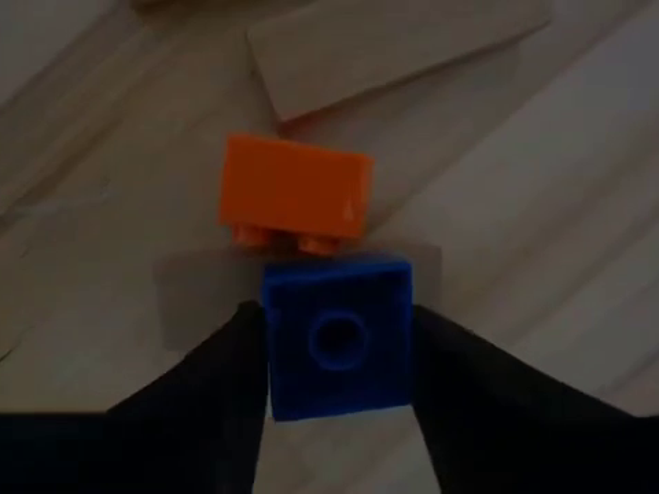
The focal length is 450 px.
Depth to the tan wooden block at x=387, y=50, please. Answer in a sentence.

The tan wooden block at x=387, y=50 lies at roughly 4.3 in from the camera.

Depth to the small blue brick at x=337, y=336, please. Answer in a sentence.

The small blue brick at x=337, y=336 lies at roughly 3.8 in from the camera.

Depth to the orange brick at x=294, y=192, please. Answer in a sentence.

The orange brick at x=294, y=192 lies at roughly 3.6 in from the camera.

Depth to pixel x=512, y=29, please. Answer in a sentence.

Pixel x=512, y=29 lies at roughly 4.4 in from the camera.

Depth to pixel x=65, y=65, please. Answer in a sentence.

Pixel x=65, y=65 lies at roughly 4.4 in from the camera.

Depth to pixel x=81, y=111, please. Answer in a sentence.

Pixel x=81, y=111 lies at roughly 4.5 in from the camera.

